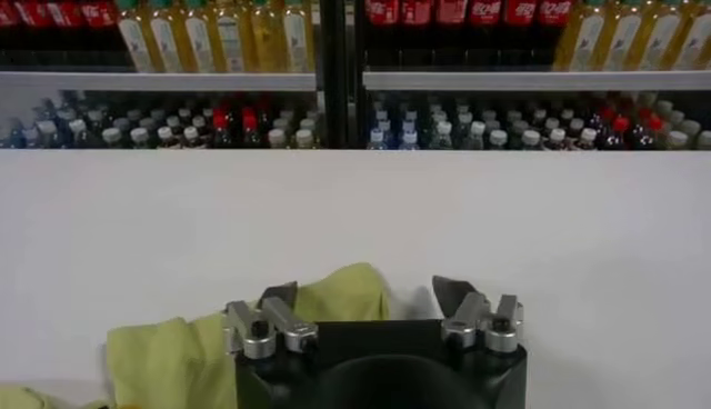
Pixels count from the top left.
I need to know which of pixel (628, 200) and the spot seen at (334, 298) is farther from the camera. pixel (628, 200)
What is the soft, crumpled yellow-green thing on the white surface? A piece of cloth
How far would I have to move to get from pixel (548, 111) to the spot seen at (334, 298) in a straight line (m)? 0.977
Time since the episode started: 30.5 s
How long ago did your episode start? 30.5 s
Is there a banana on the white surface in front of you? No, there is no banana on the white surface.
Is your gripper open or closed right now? Open
